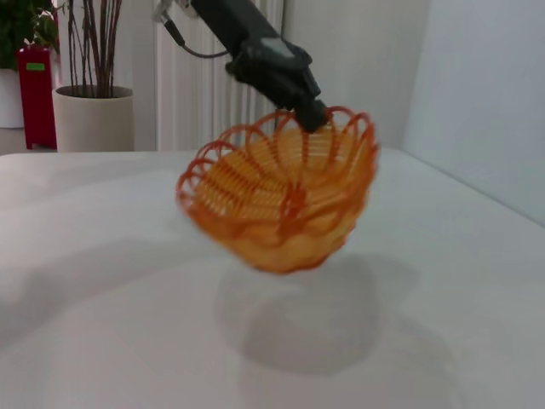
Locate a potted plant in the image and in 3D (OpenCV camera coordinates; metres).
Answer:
[90, 112], at (-0.760, -0.380, 2.106)

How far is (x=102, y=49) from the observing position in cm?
222.5

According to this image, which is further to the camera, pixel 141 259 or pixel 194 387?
pixel 141 259

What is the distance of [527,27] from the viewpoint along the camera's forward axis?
60.9 cm

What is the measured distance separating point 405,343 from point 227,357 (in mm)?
126

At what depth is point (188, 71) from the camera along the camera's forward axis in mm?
1472

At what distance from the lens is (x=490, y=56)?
0.669 metres

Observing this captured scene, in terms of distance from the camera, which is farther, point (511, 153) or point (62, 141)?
point (62, 141)

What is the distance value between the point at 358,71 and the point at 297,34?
38.3 centimetres

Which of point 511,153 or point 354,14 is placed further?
point 354,14

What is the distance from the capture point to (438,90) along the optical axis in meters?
0.779

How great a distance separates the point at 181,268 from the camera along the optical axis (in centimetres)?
43.8

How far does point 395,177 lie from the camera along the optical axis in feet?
2.367

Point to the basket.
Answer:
(286, 199)

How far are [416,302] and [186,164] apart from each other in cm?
39.3

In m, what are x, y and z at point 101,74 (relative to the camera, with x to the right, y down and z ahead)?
(-0.767, -0.570, 2.260)

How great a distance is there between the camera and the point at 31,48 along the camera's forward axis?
2741mm

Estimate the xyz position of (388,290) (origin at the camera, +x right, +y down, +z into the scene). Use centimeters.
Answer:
(9.2, 7.1, 43.2)

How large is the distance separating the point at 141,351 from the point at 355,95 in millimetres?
863
